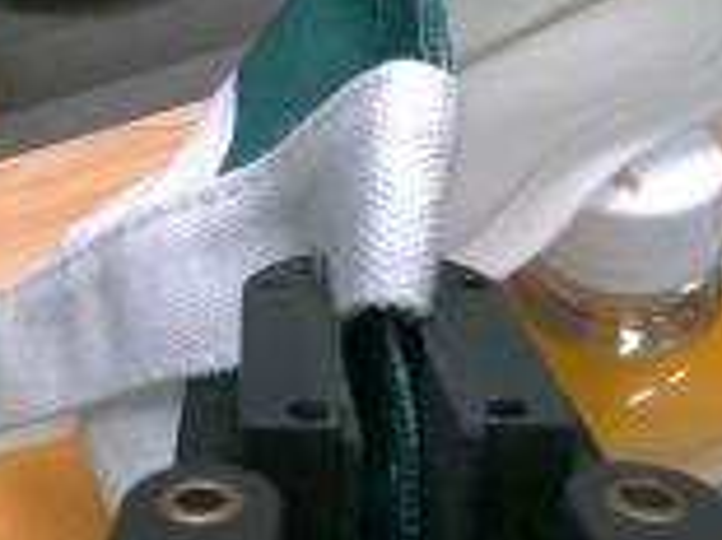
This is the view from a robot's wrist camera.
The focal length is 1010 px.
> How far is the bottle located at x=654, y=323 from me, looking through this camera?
18 cm
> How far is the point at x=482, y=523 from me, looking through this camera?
8 cm
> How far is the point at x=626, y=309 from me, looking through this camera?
18 cm
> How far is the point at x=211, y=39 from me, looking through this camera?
172 cm
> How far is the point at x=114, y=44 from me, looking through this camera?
174 cm
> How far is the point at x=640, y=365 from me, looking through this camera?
18 cm
